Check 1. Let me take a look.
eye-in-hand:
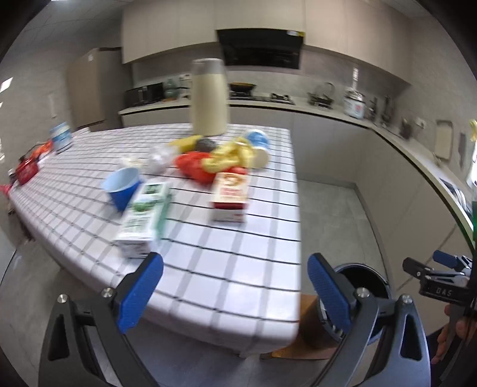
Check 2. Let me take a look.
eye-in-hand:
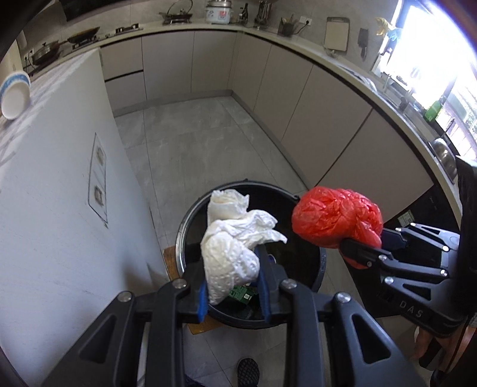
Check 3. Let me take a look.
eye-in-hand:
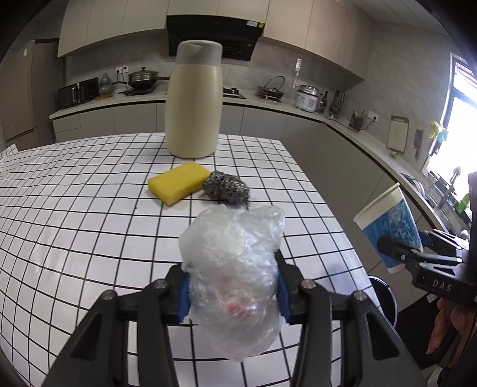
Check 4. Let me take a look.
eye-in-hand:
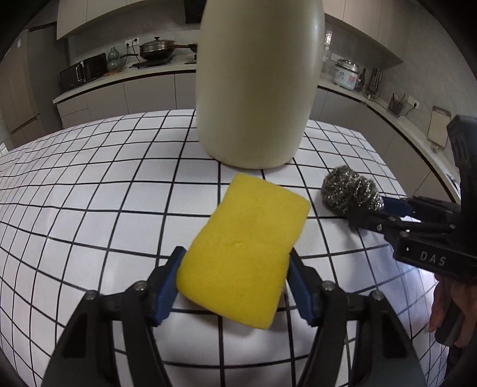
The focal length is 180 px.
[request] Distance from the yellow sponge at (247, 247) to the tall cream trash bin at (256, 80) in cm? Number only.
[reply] 13.8
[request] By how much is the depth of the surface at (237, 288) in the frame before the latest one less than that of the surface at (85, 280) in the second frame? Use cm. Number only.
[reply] 5.9
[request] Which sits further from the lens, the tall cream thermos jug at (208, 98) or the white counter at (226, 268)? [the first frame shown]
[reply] tall cream thermos jug
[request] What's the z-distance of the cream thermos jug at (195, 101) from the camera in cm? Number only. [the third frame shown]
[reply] 30.6
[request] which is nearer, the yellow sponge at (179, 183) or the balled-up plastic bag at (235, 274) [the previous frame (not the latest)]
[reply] balled-up plastic bag
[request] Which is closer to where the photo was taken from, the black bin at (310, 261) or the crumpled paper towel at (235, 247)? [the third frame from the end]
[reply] crumpled paper towel
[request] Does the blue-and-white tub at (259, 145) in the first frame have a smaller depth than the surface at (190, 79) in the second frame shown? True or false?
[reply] true
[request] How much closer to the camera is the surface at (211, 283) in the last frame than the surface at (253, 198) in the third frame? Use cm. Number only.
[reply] 22.5
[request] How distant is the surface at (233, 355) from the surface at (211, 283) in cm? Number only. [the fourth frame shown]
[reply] 5.5
